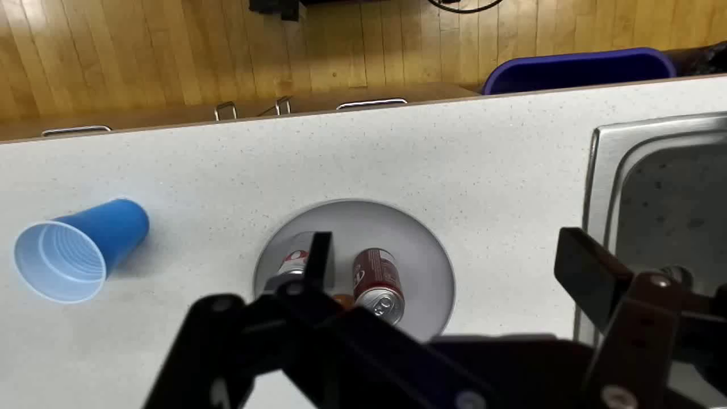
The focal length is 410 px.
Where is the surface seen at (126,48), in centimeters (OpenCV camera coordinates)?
(-74.0, -46.4, 127.3)

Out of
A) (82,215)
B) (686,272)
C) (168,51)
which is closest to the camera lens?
(82,215)

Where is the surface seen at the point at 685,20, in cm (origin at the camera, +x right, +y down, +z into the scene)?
(97.6, -55.1, 127.1)

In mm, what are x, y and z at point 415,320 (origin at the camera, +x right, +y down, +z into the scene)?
(66, 164, 566)

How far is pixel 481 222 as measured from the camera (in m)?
0.53

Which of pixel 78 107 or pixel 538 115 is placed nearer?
pixel 538 115

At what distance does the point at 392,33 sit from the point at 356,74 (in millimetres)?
161

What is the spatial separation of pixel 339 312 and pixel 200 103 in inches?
54.57

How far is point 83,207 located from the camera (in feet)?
1.70

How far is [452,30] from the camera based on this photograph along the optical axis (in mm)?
1269

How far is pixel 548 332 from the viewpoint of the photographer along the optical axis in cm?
57.7

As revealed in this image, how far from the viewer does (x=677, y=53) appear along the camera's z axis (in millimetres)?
1299

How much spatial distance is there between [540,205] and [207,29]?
3.745ft

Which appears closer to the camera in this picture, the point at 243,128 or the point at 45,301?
the point at 243,128

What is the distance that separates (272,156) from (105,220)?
0.19m

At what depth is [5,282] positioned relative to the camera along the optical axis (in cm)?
55.1

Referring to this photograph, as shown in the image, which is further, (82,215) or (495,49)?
(495,49)

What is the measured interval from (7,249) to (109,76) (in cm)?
95.4

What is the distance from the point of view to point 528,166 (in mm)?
504

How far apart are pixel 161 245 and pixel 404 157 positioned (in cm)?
33.1

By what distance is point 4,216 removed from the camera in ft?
1.71

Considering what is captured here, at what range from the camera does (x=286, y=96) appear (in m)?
1.33

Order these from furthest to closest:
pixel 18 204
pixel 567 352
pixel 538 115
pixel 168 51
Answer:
pixel 168 51
pixel 18 204
pixel 538 115
pixel 567 352
